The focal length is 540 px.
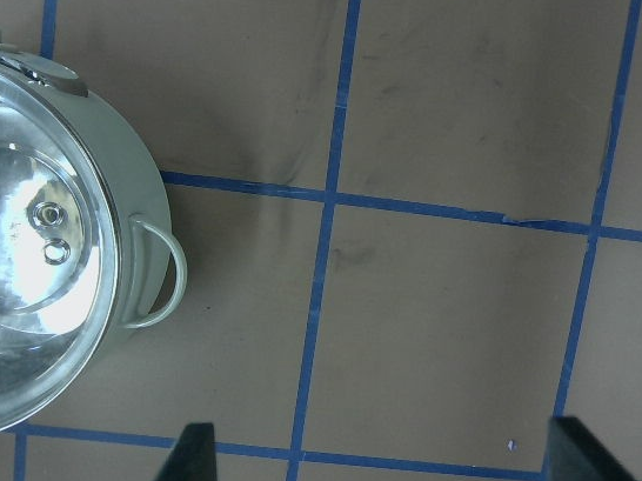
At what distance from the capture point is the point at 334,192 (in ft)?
1.528

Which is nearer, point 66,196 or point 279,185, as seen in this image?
point 66,196

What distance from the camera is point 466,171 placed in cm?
46.4

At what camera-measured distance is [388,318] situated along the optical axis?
0.484 meters

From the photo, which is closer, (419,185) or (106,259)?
(106,259)

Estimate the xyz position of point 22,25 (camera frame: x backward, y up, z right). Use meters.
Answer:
(-0.441, 0.174, -0.240)

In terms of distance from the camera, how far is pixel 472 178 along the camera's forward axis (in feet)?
1.526

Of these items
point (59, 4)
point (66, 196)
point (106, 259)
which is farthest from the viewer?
point (59, 4)

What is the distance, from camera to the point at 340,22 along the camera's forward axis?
0.443m

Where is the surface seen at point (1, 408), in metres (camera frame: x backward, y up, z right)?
(-0.362, -0.109, -0.207)

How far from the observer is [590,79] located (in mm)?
453

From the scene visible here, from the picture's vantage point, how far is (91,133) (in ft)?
1.116

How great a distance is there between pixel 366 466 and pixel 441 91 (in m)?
0.345

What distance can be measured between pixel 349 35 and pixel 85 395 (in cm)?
38.7

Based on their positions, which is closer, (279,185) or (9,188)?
(9,188)

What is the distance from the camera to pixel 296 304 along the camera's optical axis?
48.1 cm

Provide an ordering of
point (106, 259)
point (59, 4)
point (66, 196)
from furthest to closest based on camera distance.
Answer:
1. point (59, 4)
2. point (66, 196)
3. point (106, 259)

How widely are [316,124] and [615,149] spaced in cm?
26.1

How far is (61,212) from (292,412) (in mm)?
259

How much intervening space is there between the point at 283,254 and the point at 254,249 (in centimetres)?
2.6

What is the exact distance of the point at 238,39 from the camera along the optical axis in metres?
0.444

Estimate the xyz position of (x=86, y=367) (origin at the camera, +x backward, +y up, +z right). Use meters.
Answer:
(-0.349, -0.080, -0.147)

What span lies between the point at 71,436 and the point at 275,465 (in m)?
0.184
